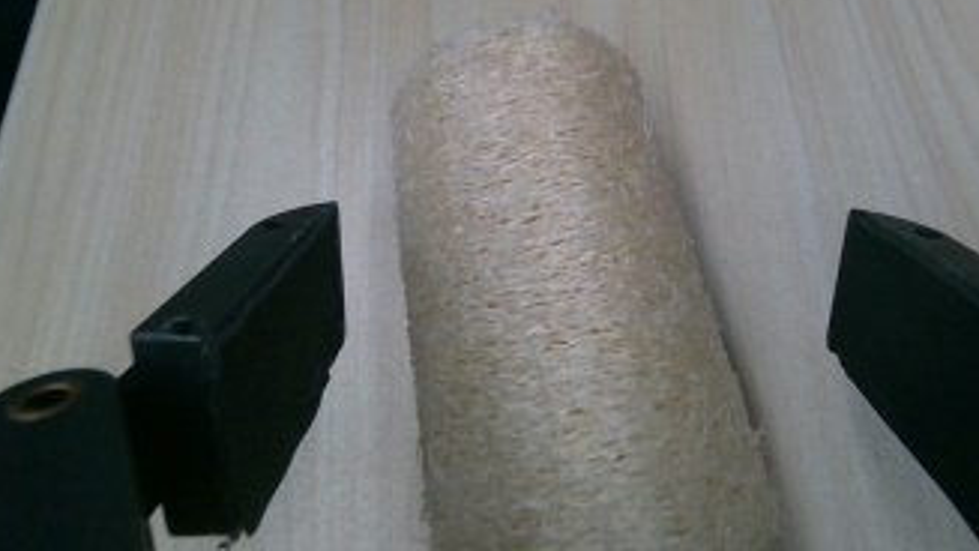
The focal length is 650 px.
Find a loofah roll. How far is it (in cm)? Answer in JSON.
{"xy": [591, 453], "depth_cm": 7.6}
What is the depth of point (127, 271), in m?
0.142
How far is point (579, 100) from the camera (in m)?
0.096
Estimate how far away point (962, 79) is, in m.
0.146
